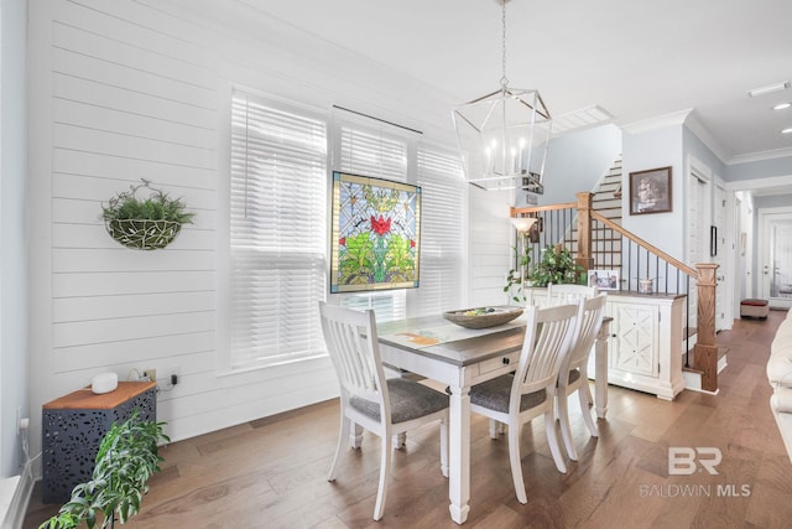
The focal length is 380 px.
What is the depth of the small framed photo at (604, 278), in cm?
380.1
